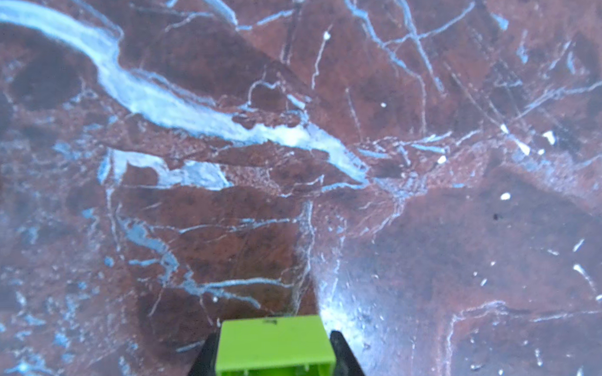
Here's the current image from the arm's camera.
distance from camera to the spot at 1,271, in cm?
7.8

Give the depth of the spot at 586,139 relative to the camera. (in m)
0.120

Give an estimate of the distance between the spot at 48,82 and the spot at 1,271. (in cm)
5.3

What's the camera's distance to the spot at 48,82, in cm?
7.3

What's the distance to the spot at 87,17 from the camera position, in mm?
72

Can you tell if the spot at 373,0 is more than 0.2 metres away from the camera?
no

